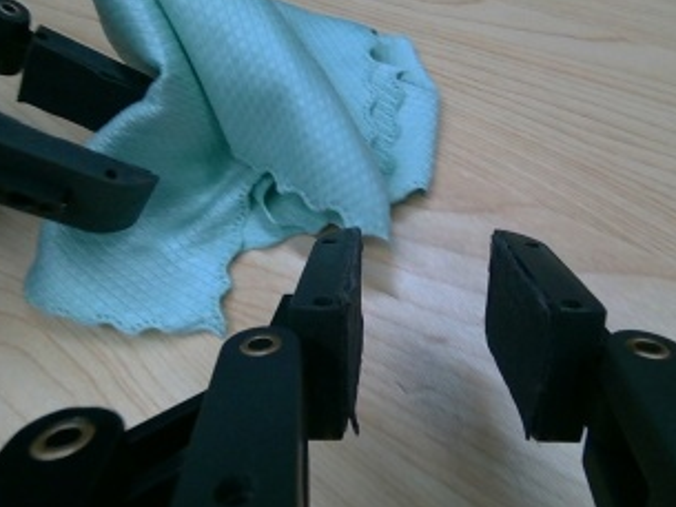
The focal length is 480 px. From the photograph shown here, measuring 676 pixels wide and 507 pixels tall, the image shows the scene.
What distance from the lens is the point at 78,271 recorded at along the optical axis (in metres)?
0.15

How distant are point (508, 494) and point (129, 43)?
15.2 centimetres

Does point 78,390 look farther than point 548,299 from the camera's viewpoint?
Yes

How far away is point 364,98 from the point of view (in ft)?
0.57

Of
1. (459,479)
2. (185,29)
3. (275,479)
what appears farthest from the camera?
(185,29)

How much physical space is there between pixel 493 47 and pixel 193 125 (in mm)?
124

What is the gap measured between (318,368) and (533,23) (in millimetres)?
188

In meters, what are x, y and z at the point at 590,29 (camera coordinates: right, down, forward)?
(0.104, -0.092, 0.188)

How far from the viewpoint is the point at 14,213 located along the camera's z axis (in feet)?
0.59

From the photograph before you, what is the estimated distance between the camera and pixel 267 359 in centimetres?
6.8

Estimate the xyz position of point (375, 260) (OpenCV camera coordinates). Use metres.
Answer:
(0.012, 0.002, 0.146)

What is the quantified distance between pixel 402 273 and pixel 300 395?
3.33 inches

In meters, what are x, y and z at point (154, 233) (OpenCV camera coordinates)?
(-0.056, -0.006, 0.154)

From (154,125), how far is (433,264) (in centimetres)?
8.8

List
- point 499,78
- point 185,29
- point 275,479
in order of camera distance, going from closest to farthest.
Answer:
point 275,479 → point 185,29 → point 499,78

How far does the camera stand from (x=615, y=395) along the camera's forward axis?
5.9cm

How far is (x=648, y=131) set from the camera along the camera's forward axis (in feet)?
0.51

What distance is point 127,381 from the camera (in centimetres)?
13.8

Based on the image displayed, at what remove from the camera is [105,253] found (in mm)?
151

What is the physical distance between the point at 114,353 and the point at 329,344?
9.5 centimetres

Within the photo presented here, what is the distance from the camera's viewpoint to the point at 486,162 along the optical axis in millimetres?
159

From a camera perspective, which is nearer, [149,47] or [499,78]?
[149,47]

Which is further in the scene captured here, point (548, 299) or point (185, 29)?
point (185, 29)
